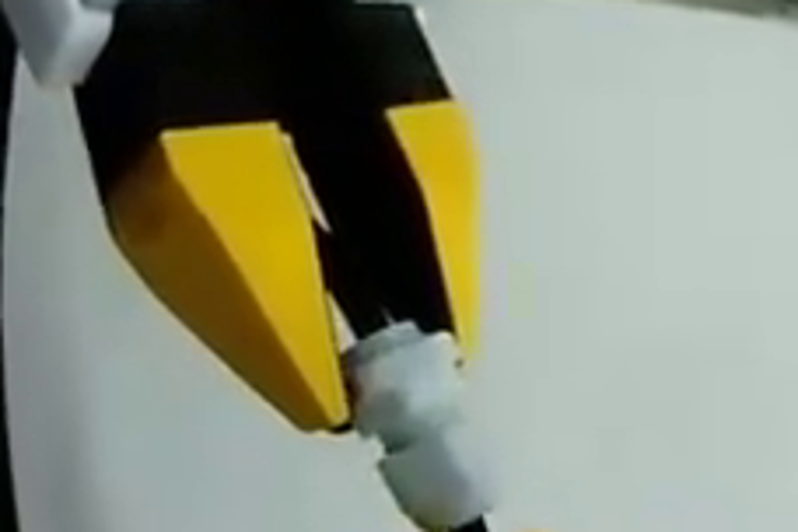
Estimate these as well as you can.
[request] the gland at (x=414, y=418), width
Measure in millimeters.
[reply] Roughly 15 mm.
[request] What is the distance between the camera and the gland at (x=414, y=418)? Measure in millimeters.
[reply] Roughly 105 mm.
